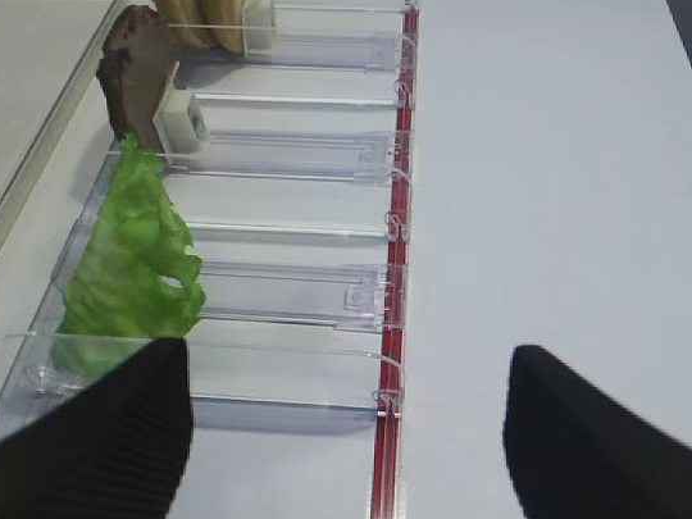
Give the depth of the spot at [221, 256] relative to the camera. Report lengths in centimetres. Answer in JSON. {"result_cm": 35.0}
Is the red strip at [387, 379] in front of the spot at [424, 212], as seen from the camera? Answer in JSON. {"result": true}
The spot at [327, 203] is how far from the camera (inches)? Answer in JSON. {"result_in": 14.4}
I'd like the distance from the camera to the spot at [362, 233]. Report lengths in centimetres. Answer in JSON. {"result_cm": 35.0}
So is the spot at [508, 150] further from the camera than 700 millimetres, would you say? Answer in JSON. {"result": false}
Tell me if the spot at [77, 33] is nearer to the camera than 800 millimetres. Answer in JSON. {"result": true}
